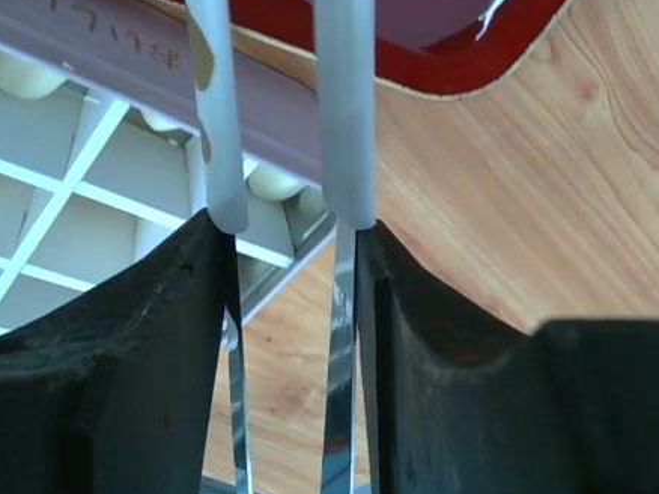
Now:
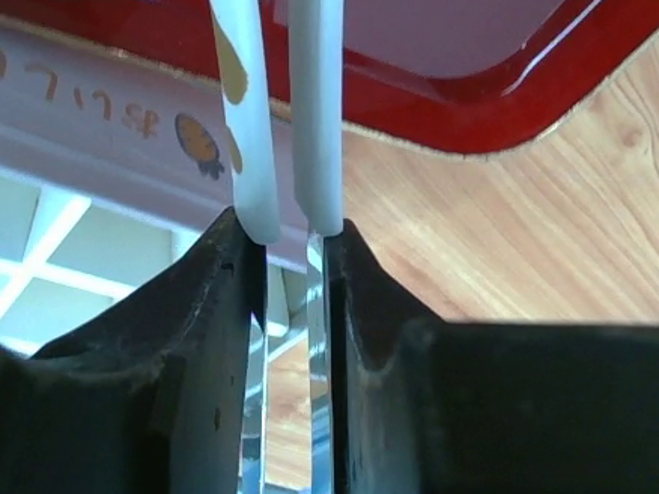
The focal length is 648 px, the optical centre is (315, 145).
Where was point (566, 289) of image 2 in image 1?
[549, 257]
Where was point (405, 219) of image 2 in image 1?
[394, 178]
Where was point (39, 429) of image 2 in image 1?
on the gripper
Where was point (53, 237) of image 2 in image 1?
[88, 154]
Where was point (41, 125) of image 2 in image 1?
[86, 45]
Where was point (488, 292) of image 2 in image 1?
[477, 262]
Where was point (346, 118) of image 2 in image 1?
hidden
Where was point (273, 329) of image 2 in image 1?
[279, 259]
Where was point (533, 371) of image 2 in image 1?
on the gripper
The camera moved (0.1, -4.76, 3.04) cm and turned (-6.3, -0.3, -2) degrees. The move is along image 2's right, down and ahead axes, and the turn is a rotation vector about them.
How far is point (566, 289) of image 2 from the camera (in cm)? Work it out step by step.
Match in image 1: (549, 257)
Lens distortion: small
Without the rotation = (549, 257) rotated by (6.3, 0.3, 2) degrees = (547, 193)
Shift in y = 193 − 289 = -96 px
Pixels from centre = 193 − 145 = 48 px
Depth = (focal length × move down − pixels from centre × move ahead) / shift = (648 × (-4.76) − 48 × 3.04) / (-96) = (-3084.48 − 145.92) / (-96) = -3230.4 / (-96) = 33.6 cm
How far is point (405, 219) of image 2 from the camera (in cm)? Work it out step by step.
Match in image 1: (394, 178)
Lens distortion: small
Without the rotation = (394, 178) rotated by (6.3, 0.3, 2) degrees = (398, 109)
Shift in y = 109 − 219 = -110 px
Pixels from centre = 109 − 145 = -36 px
Depth = (focal length × move down − pixels from centre × move ahead) / shift = (648 × (-4.76) − (-36) × 3.04) / (-110) = (-3084.48 − (-109.44)) / (-110) = -2975.04 / (-110) = 27.0 cm
